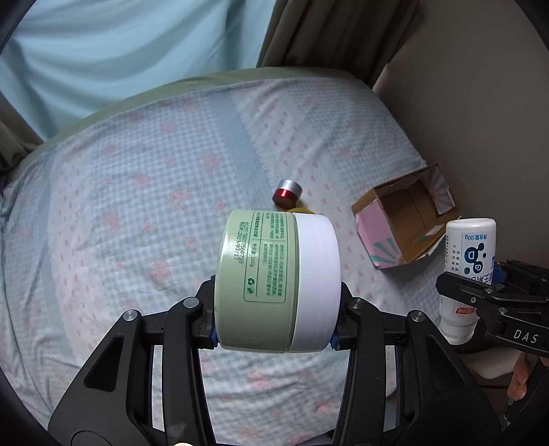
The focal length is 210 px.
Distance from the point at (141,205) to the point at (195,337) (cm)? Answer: Around 44.4 cm
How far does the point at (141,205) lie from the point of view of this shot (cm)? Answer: Around 41.4 cm
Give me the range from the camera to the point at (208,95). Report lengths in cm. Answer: Around 56.4 cm
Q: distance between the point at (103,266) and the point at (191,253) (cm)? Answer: Around 22.0 cm
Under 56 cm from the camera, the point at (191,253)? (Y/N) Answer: Y
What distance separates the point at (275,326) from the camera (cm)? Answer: Around 7.5 cm
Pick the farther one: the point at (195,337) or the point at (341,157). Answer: The point at (341,157)
